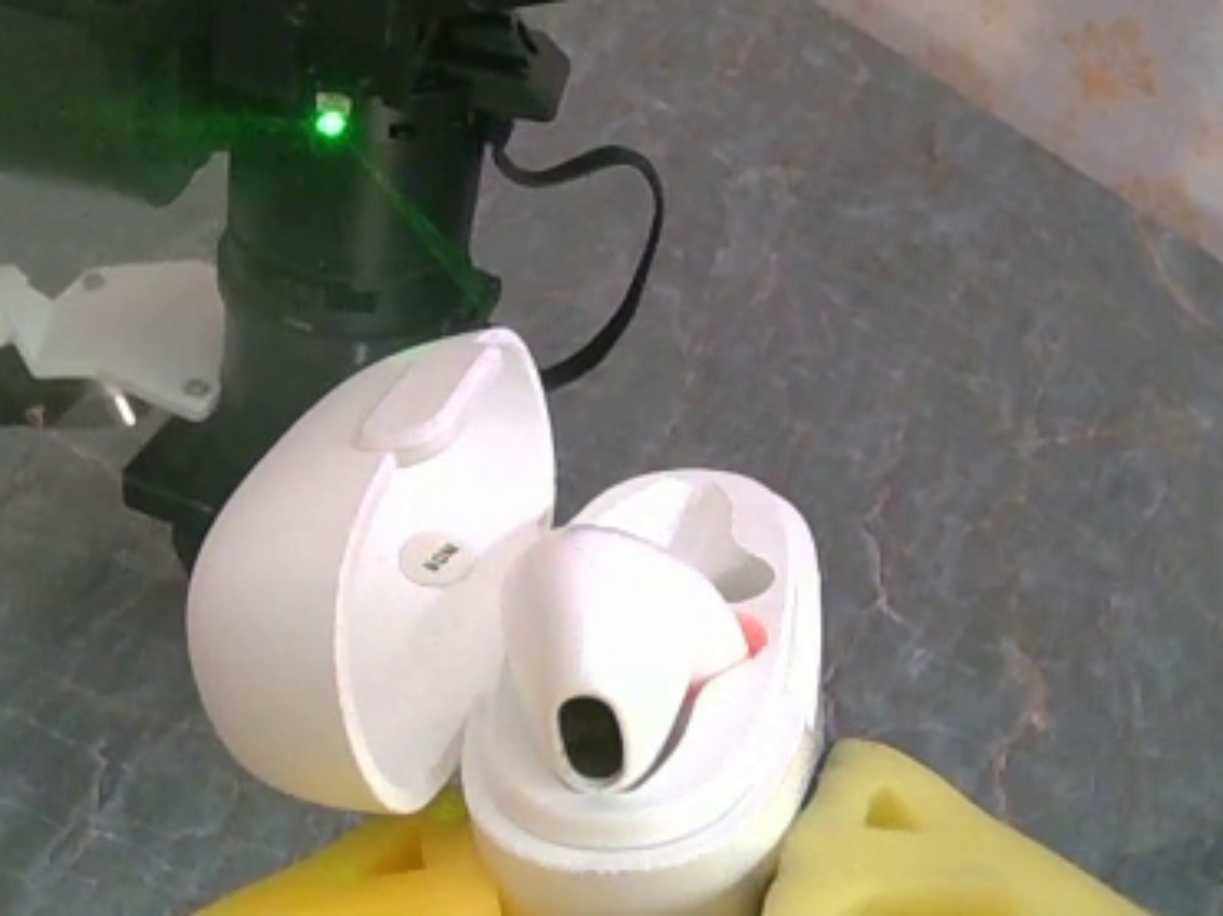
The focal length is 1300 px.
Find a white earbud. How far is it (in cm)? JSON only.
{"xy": [618, 627], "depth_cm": 7.2}
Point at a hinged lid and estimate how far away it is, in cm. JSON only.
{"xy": [347, 637], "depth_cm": 7.2}
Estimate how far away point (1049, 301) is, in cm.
61.6
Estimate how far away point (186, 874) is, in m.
0.345
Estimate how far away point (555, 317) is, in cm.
52.1
